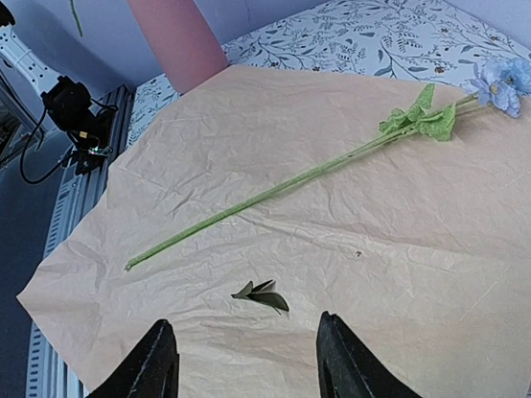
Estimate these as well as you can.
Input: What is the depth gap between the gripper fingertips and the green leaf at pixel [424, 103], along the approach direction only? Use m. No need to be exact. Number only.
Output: 0.26
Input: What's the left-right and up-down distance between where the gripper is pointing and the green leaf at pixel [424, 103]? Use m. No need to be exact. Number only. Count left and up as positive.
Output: [-0.20, 0.01]
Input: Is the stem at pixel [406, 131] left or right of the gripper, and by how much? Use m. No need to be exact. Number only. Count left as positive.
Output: -0.18
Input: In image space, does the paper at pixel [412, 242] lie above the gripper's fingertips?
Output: yes
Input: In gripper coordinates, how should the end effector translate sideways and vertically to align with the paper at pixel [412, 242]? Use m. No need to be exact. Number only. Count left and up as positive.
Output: [-0.16, -0.09]
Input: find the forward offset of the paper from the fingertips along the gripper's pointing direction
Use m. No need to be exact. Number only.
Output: 0.15
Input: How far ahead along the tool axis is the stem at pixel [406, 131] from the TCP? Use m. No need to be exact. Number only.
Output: 0.26
